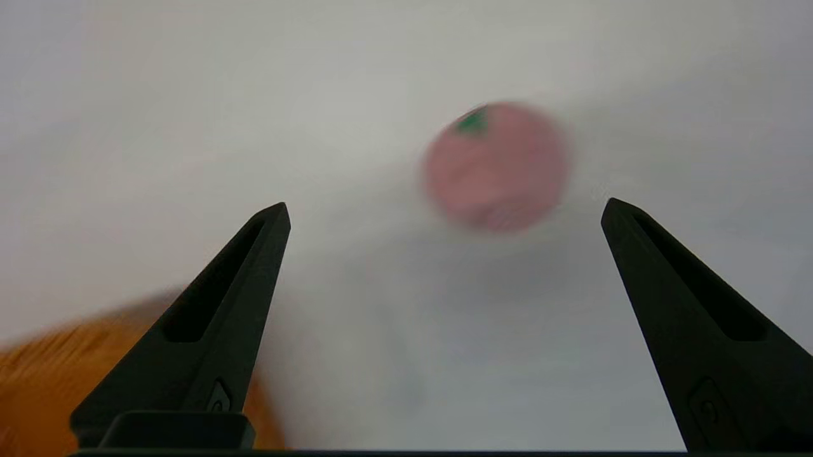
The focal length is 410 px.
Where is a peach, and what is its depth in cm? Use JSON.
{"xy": [496, 166], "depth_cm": 25.1}
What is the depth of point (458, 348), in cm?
28.0
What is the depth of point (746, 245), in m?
0.240
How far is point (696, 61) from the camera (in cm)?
22.5
